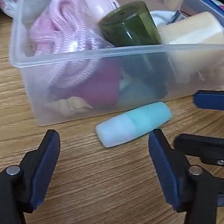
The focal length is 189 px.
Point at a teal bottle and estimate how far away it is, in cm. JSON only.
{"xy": [133, 123], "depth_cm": 15.0}
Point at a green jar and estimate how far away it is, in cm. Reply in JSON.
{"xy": [130, 25], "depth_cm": 13.1}
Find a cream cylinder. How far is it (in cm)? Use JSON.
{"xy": [195, 34], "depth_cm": 15.8}
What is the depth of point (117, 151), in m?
0.145
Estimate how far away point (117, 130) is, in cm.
14.5
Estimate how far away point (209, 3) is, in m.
0.325
